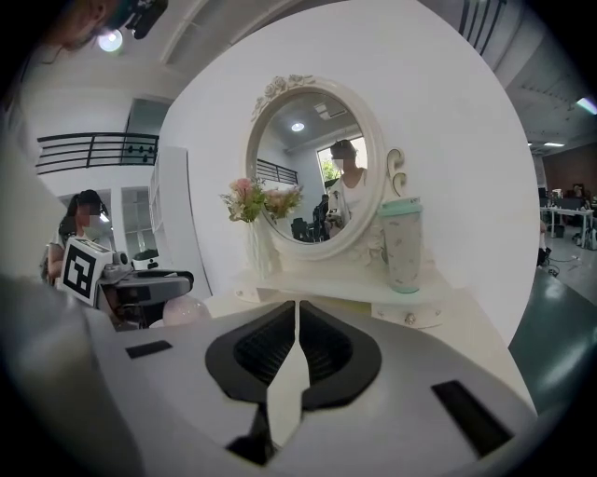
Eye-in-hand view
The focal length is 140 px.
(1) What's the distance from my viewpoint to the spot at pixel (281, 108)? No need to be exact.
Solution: Around 45 cm
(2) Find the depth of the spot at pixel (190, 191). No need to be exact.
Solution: Around 99 cm
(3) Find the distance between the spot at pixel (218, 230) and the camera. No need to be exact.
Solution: Around 80 cm
